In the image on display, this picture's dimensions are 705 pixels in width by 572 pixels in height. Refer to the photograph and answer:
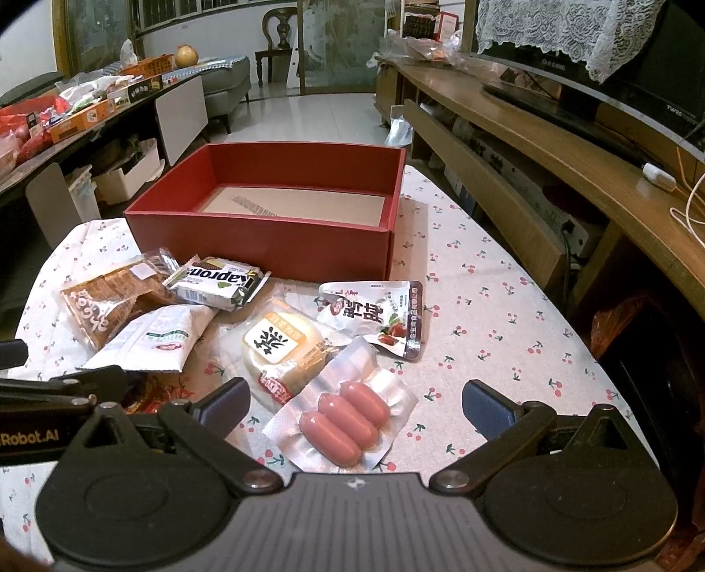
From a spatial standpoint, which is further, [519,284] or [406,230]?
[406,230]

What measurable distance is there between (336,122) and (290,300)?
1599mm

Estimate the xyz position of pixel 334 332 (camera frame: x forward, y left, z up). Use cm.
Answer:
(24.5, 1.6, -2.0)

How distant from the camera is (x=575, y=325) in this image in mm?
327

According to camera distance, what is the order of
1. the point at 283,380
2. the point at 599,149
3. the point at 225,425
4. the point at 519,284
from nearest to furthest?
the point at 225,425, the point at 283,380, the point at 519,284, the point at 599,149

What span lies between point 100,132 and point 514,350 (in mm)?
908

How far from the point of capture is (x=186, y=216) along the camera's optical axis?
26.5cm

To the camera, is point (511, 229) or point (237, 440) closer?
point (237, 440)

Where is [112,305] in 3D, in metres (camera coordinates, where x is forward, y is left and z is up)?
(0.213, 0.197, 0.001)

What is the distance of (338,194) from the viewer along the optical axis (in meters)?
0.410

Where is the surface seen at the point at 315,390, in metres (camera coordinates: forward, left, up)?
(0.202, 0.025, -0.053)

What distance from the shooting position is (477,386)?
0.119 meters

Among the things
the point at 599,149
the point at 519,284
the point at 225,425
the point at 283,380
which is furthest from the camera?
the point at 599,149

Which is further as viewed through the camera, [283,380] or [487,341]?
[487,341]

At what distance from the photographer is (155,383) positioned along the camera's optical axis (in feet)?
0.675

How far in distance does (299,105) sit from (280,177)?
6.256ft

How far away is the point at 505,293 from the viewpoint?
301 millimetres

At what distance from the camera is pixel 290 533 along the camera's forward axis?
0.137 ft

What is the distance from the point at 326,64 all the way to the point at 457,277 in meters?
2.636

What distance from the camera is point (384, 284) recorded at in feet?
0.901

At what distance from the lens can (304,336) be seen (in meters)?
0.215

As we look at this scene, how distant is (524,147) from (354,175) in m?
0.215

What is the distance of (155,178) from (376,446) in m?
1.021
